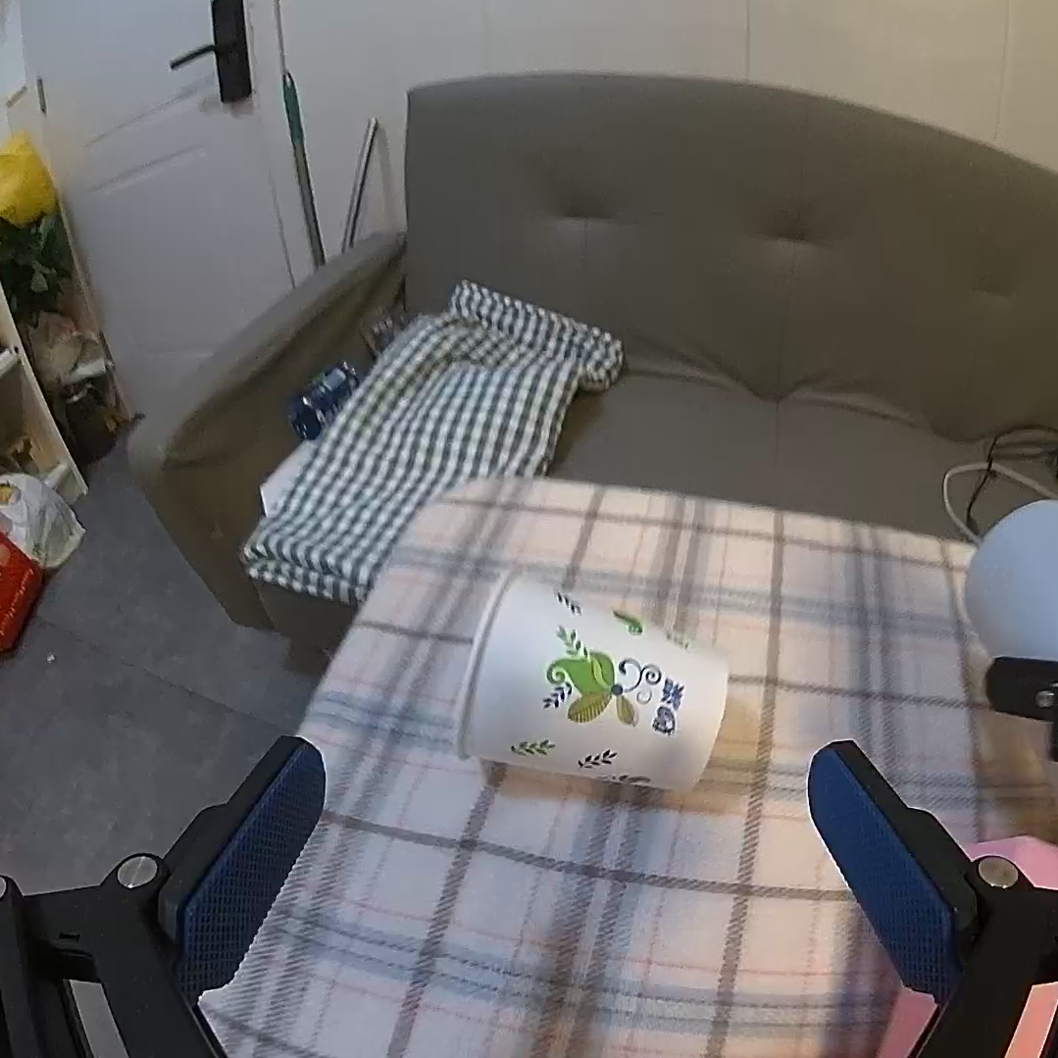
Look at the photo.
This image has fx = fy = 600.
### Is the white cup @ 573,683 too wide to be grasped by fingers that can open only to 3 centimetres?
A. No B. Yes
B

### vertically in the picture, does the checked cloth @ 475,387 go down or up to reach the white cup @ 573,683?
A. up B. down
B

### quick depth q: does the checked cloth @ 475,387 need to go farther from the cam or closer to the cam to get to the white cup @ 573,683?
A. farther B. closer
B

